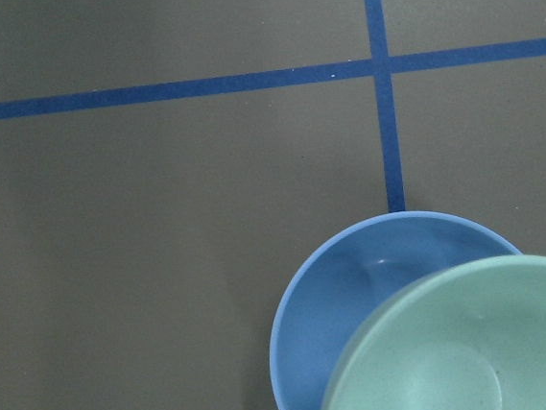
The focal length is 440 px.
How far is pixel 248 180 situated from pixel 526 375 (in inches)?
6.73

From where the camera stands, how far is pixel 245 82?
26.5 cm

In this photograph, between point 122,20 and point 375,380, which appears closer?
point 375,380

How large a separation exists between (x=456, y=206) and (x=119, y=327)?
21.3cm

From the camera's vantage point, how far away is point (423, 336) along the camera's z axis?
192 millimetres

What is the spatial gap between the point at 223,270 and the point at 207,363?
5.6 cm

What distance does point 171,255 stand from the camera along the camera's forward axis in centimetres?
26.6

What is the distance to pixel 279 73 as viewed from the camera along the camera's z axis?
0.264 meters

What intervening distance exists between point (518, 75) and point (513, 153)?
4.6cm

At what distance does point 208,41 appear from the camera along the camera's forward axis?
0.266 m

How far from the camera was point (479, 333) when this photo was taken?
192mm

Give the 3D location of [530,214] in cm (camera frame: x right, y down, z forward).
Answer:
(15.0, 0.6, 25.6)

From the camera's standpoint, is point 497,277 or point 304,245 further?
point 304,245

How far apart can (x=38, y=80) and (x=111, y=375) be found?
0.184 m

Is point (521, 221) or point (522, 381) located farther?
point (521, 221)

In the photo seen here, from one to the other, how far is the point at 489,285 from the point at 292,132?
0.450ft

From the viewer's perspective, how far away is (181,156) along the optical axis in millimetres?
266

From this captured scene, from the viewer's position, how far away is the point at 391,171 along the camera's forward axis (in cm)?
26.0

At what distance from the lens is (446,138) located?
10.19 inches

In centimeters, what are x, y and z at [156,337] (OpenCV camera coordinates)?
(-6.9, 7.9, 26.6)

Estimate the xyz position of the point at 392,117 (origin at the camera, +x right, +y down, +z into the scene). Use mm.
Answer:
(71, -52, 260)
